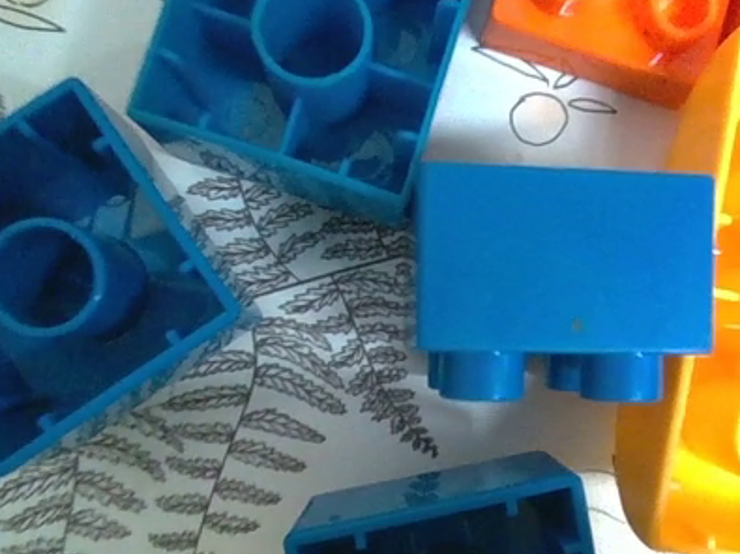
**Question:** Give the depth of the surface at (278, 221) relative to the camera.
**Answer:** The surface at (278, 221) sits about 10.5 cm away.

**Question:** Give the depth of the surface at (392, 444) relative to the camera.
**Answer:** The surface at (392, 444) sits about 10.3 cm away.

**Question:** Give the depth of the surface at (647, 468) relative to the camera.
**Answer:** The surface at (647, 468) sits about 8.5 cm away.

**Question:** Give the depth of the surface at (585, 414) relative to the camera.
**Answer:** The surface at (585, 414) sits about 10.3 cm away.

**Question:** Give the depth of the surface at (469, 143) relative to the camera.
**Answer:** The surface at (469, 143) sits about 10.6 cm away.

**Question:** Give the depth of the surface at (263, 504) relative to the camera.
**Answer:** The surface at (263, 504) sits about 10.2 cm away.

